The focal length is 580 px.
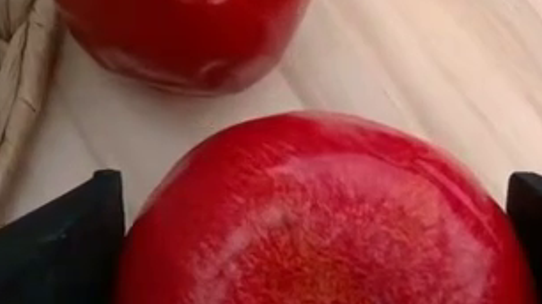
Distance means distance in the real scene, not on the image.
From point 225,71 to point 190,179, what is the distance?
0.144 feet

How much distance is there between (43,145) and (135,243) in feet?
0.216

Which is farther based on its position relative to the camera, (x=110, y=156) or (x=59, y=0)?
(x=110, y=156)

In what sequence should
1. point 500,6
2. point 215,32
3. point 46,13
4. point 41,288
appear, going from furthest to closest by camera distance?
point 500,6
point 46,13
point 215,32
point 41,288

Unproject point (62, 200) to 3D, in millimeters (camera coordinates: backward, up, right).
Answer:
(-91, -7, -33)

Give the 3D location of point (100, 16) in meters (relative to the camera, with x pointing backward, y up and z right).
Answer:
(-0.117, 0.028, -0.035)

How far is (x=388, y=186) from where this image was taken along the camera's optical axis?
0.084 m

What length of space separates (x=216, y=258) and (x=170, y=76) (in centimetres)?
5.8

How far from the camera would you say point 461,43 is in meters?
0.165

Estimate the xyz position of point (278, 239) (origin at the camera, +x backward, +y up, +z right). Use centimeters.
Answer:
(-8.1, -1.2, 0.1)

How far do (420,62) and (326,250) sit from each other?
0.096 m

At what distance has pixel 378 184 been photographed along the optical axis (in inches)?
3.31

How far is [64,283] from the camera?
8.1 centimetres

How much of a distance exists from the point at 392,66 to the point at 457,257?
88 mm

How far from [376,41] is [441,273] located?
94 millimetres

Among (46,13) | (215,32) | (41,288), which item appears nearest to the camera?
(41,288)

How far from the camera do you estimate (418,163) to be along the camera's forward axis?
88 mm

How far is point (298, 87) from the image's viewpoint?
156 mm

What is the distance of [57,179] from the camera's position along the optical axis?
143 millimetres

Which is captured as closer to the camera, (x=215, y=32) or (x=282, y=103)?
(x=215, y=32)

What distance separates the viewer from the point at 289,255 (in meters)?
0.081

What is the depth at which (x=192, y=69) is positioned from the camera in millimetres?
124

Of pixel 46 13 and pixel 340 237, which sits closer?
pixel 340 237
